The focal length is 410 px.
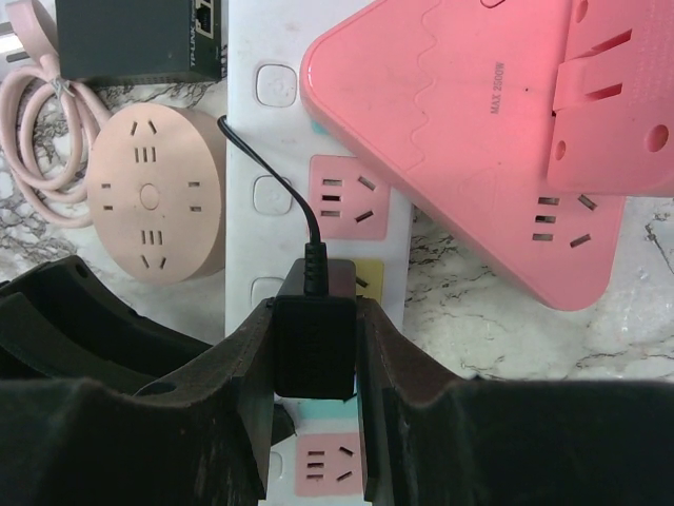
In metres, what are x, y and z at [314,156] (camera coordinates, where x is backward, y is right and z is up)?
(-0.163, -0.010, 0.039)

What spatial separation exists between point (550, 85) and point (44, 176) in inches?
13.18

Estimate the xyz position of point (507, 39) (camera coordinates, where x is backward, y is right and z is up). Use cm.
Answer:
(-12.9, 5.3, 6.8)

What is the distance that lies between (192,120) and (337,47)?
110 millimetres

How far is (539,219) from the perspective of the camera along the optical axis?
0.145m

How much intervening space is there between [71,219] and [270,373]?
0.848 feet

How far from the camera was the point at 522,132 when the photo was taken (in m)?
0.135

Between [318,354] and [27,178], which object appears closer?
[318,354]

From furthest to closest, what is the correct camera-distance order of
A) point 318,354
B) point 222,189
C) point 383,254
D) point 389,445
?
point 222,189
point 383,254
point 318,354
point 389,445

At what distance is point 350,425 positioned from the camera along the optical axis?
7.52 inches

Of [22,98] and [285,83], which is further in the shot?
[22,98]

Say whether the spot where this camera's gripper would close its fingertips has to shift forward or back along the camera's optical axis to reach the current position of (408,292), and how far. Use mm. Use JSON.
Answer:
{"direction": "forward", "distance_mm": 58}

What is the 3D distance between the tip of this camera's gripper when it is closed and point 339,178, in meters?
0.053

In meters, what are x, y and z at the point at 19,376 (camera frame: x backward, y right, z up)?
(-0.135, -0.106, -0.040)

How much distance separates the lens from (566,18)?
0.128 meters

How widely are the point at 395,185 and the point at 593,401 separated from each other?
0.414 feet

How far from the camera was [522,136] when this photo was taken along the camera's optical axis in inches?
5.32

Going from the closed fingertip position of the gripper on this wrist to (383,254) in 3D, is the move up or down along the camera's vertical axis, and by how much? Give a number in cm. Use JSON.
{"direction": "up", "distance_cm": 2.0}

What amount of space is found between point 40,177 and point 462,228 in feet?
1.017

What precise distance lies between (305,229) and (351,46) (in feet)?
0.229

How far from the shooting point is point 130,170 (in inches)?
9.02

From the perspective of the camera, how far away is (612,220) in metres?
0.143

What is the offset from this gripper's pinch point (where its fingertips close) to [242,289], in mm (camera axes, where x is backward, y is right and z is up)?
(-23, -35, 6)

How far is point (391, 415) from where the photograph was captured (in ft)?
0.190

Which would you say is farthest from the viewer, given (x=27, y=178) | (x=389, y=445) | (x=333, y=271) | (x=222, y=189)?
(x=27, y=178)

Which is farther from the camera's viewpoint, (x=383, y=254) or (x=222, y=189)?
(x=222, y=189)

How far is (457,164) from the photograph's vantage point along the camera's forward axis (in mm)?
137
